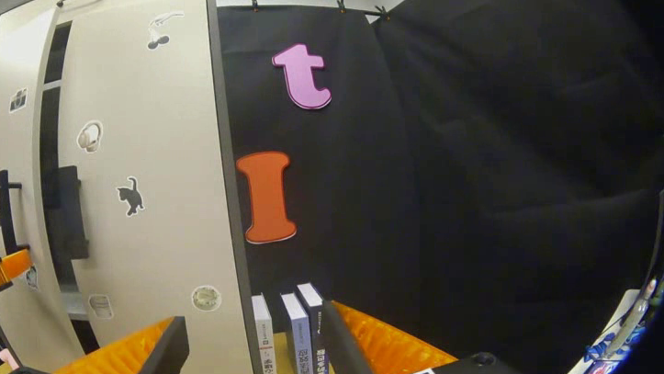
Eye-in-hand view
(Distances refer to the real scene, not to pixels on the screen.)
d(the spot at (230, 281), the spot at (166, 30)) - 47.5 centimeters
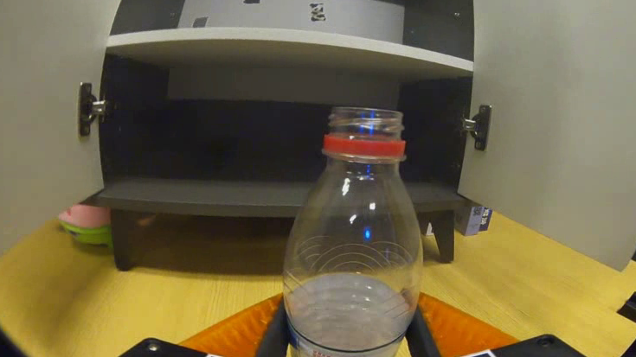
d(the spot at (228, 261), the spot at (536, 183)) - 38.9 centimeters
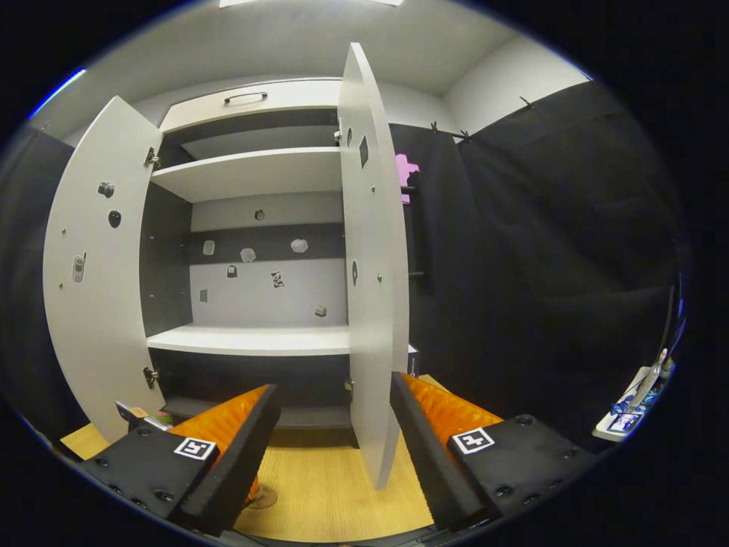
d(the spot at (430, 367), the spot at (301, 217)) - 92.3 centimeters
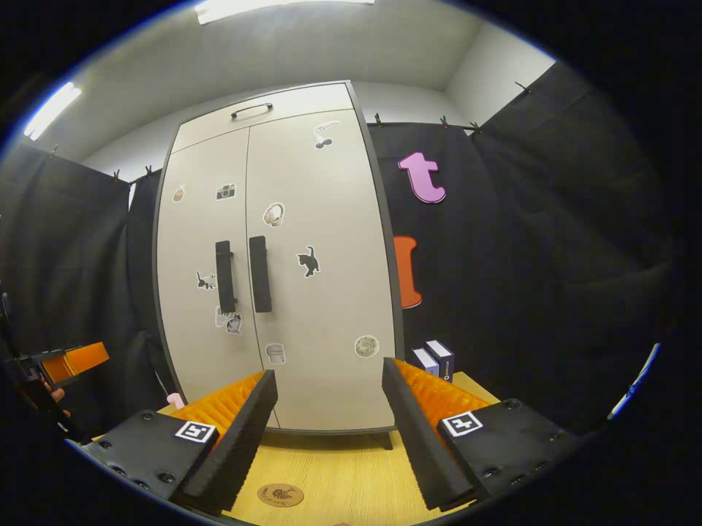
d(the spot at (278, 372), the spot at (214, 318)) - 18.3 centimeters
